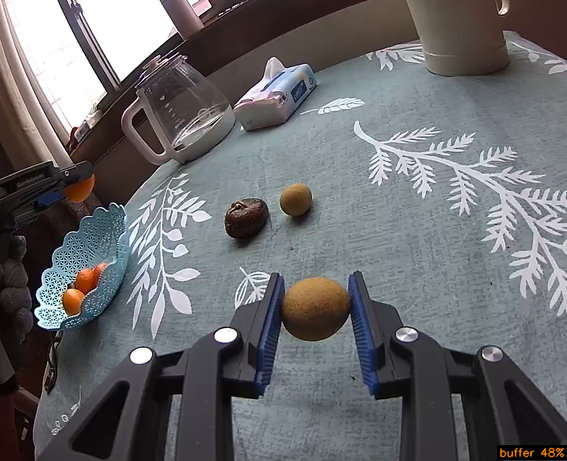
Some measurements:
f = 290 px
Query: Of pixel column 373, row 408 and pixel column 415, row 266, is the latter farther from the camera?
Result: yes
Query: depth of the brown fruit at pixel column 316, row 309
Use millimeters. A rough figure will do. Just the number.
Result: 104
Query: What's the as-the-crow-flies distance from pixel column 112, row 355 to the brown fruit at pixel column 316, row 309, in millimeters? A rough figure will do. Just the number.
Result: 249
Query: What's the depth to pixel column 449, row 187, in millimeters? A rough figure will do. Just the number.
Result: 170
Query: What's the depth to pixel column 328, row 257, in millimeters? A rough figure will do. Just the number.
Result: 191
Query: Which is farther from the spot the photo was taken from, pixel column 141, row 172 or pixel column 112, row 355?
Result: pixel column 141, row 172
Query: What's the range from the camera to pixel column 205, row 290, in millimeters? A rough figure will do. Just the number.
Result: 237
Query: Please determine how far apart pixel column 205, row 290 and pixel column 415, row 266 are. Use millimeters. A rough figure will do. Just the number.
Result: 169
